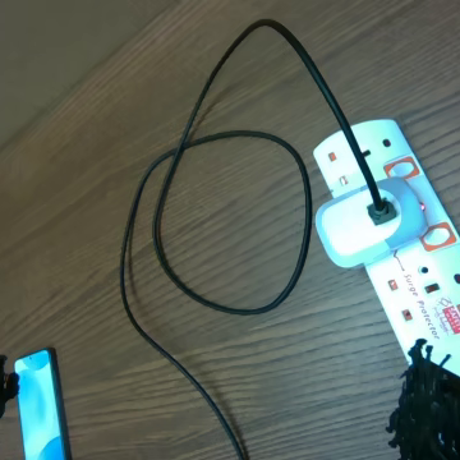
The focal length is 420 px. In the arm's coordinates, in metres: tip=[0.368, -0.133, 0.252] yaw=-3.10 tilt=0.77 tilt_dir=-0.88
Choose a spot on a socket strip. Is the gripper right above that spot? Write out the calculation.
Socket strip: pixel (440, 288)
Where the gripper would land: (380, 321)
Offset right in the picture ≈ 0.043 m
Offset up in the picture ≈ 0.025 m
Picture right, in the arm's axes = (cos(yaw), sin(yaw)) = (cos(-3.10), sin(-3.10)) = (-0.999, -0.042)
Picture up, in the arm's axes = (-sin(yaw), cos(yaw)) = (0.042, -0.999)
Move = offset right * picture right + offset up * picture up = 0.043 * (-0.999, -0.042) + 0.025 * (0.042, -0.999) = (-0.042, -0.027) m
Target = tip + move = (0.368, -0.133) + (-0.042, -0.027) = (0.326, -0.160) m
Distance to move = sqrt((-0.042)^2 + (-0.027)^2) = 0.050 m
Lined up (within 0.02 m)? 0.050 >= 0.02, so no
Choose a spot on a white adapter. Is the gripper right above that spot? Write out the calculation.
White adapter: pixel (355, 224)
Where the gripper would land: (380, 321)
Offset right in the picture ≈ -0.004 m
Offset up in the picture ≈ 0.068 m
Picture right, in the arm's axes = (cos(yaw), sin(yaw)) = (cos(-3.10), sin(-3.10)) = (-0.999, -0.042)
Picture up, in the arm's axes = (-sin(yaw), cos(yaw)) = (0.042, -0.999)
Move = offset right * picture right + offset up * picture up = -0.004 * (-0.999, -0.042) + 0.068 * (0.042, -0.999) = (0.007, -0.068) m
Target = tip + move = (0.368, -0.133) + (0.007, -0.068) = (0.375, -0.201) m
Distance to move = sqrt(0.007^2 + (-0.068)^2) = 0.068 m
Lined up (within 0.02 m)? 0.068 >= 0.02, so no
